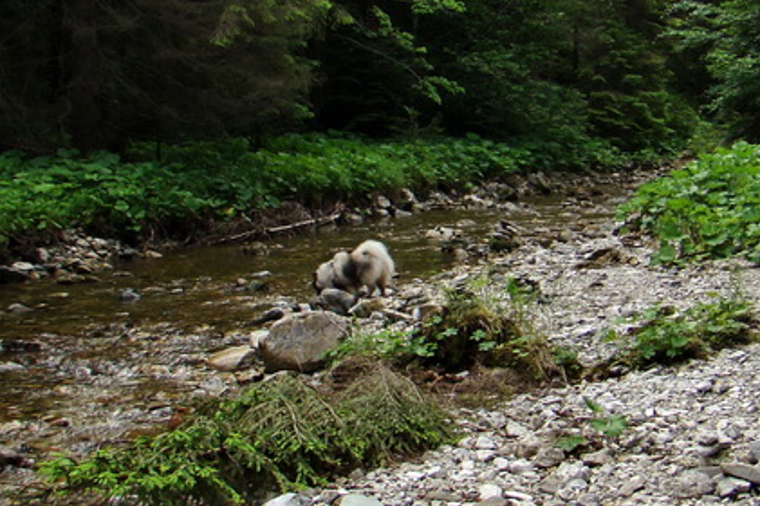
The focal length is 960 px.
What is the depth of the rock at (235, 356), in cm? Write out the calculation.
Edges: (208, 367), (257, 351)
True span: about 34.5 cm
Span in pixels = sqrt((257 - 208)^2 + (367 - 351)^2) = 52 px
Depth = focal length * true span / span in pixels = 960 * 34.5 / 52 = 636.9 cm
